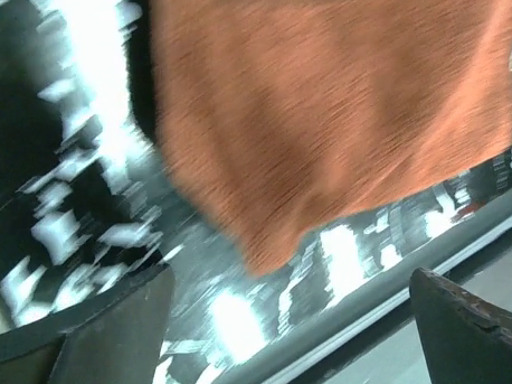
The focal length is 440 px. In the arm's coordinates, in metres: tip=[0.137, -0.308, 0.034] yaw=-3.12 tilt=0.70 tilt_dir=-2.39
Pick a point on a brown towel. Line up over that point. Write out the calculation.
Brown towel: pixel (333, 82)
Where the gripper would land: (257, 248)
Error right in the image ~ 0.017 m
Error up in the image ~ 0.064 m
Image right, in the arm's axes = (cos(yaw), sin(yaw)) = (cos(-3.12), sin(-3.12)) = (-1.000, -0.022)
Image up, in the arm's axes = (-sin(yaw), cos(yaw)) = (0.022, -1.000)
Move = error right * image right + error up * image up = 0.017 * (-1.000, -0.022) + 0.064 * (0.022, -1.000) = (-0.016, -0.064) m
Goal = tip + move = (0.137, -0.308) + (-0.016, -0.064) = (0.121, -0.372) m
Length of the move = sqrt((-0.016)**2 + (-0.064)**2) = 0.066 m
Already lined up (within 0.02 m)? 0.066 >= 0.02, so no
